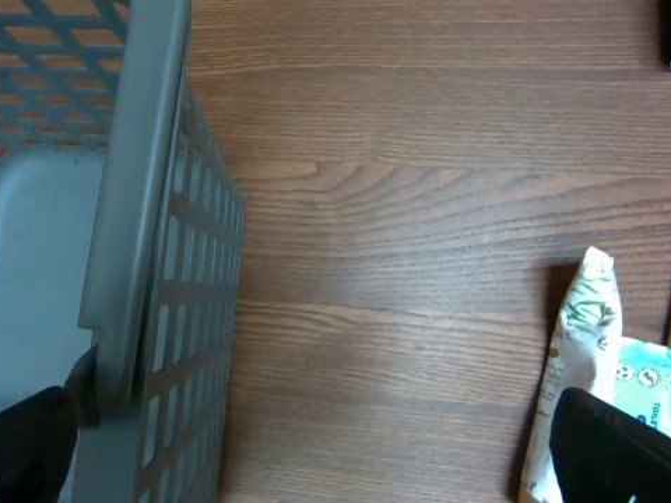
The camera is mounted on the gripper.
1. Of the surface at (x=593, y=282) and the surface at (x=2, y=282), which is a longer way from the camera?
surface at (x=2, y=282)
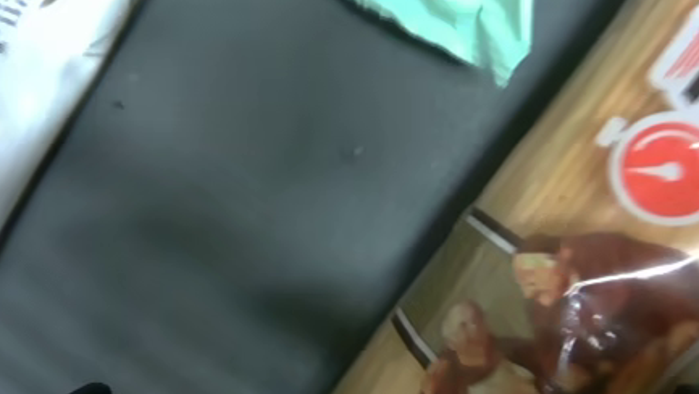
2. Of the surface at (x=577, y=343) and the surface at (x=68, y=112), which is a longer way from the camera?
surface at (x=68, y=112)
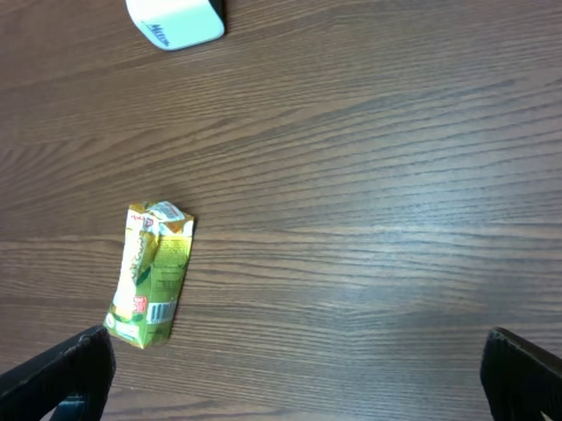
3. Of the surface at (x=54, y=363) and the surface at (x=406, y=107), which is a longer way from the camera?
surface at (x=406, y=107)
